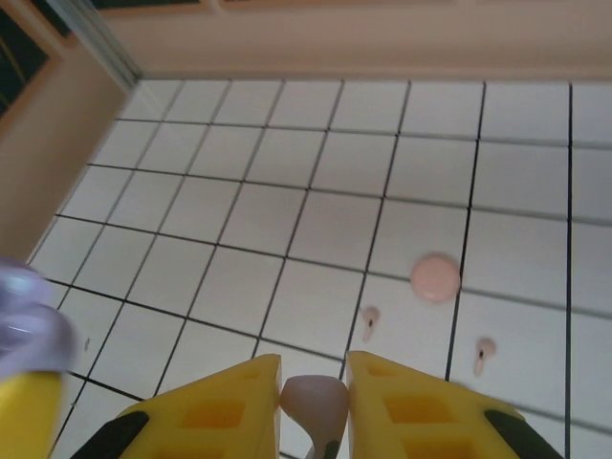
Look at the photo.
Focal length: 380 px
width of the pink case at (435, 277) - 2 in
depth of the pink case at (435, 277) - 15 in
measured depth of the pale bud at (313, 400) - 4 in
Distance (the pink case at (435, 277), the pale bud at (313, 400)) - 13 in
